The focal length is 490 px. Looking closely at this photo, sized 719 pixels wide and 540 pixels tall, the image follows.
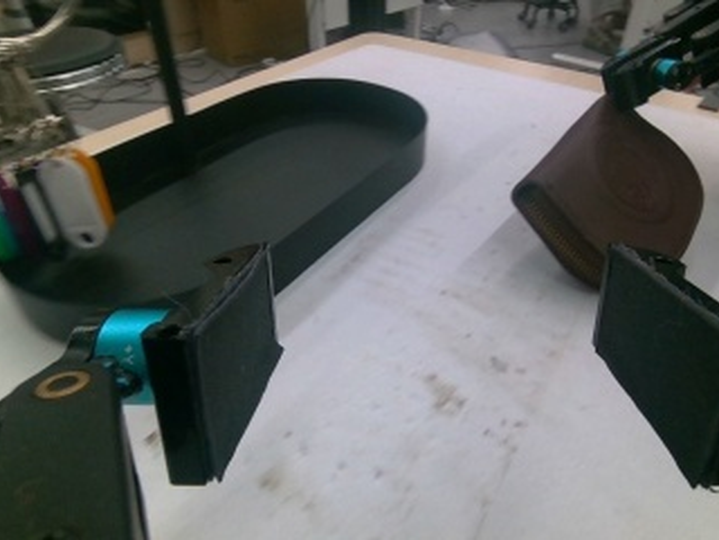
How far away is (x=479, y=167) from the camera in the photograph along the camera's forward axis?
0.35 metres

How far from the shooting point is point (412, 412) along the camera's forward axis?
0.653ft

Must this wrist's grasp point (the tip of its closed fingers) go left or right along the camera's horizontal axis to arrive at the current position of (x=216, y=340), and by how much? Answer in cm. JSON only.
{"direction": "left", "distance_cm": 4.0}

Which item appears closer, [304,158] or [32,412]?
[32,412]

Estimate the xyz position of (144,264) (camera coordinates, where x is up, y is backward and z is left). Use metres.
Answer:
(0.003, -0.277, 0.118)

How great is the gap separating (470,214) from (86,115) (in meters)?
2.07

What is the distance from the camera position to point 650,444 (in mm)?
184

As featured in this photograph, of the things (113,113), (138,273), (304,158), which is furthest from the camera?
(113,113)

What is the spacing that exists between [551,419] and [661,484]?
4.4 cm

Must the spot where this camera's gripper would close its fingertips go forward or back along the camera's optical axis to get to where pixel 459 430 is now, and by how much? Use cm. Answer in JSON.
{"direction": "forward", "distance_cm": 7.9}

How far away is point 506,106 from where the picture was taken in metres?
0.44

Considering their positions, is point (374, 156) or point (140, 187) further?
point (374, 156)

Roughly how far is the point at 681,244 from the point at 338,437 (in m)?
0.21

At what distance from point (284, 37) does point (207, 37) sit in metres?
0.38

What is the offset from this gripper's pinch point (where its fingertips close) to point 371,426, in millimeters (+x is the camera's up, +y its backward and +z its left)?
(-55, -82, 12)

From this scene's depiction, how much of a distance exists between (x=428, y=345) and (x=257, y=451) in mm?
87

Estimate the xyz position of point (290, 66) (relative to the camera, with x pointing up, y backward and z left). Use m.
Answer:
(0.225, -0.544, 0.075)

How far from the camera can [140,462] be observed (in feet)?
0.61

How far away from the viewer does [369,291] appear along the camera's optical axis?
25.6 cm

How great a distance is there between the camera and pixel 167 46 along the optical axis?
0.31 metres

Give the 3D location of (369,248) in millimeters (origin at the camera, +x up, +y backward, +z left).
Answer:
(12, -284, -6)

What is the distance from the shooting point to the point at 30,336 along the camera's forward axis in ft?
0.78

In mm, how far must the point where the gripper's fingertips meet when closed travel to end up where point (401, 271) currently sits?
155

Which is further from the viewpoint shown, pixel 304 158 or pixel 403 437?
pixel 304 158

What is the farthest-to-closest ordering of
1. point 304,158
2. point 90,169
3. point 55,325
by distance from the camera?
point 304,158, point 90,169, point 55,325

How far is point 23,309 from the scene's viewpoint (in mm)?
231

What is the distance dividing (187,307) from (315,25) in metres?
2.27
